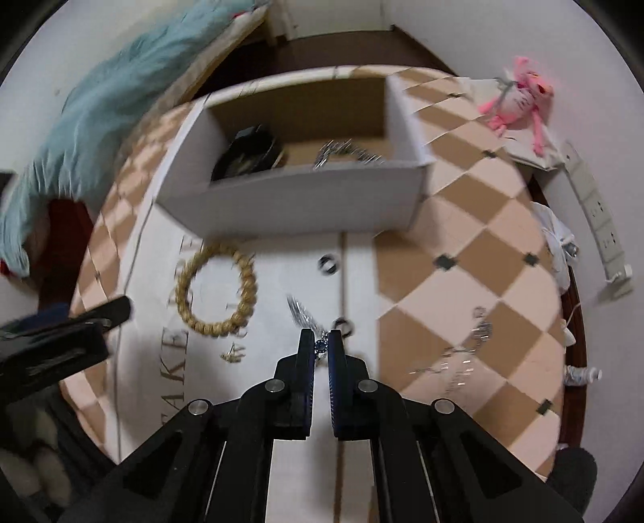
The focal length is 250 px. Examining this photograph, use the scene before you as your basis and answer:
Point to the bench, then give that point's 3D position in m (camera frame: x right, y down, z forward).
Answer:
[462,225], at (0.113, -0.038, 0.171)

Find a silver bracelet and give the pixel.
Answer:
(348, 149)

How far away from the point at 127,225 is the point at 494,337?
1.290 ft

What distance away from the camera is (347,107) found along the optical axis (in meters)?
0.19

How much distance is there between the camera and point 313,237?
0.615 feet

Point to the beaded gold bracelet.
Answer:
(219, 287)

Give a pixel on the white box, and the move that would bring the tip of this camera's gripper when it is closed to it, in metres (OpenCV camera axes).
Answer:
(294, 201), offset (-0.017, -0.081, 0.019)

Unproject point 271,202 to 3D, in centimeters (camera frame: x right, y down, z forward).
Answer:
(-3.0, -4.5, 14.9)

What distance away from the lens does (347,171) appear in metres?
0.12

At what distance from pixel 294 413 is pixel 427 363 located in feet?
0.36

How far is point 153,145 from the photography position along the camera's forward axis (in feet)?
0.98

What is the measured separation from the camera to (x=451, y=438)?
4.7 centimetres

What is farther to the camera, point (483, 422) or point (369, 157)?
point (369, 157)

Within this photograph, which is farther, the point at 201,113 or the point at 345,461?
the point at 201,113

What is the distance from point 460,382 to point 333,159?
208 mm

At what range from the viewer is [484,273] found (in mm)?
155

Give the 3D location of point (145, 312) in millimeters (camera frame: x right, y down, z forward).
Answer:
(-166, 37, 190)

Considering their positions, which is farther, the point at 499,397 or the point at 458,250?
the point at 458,250

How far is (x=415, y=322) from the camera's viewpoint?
15.4cm

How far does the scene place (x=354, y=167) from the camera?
0.12m

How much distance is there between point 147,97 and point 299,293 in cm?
61.8
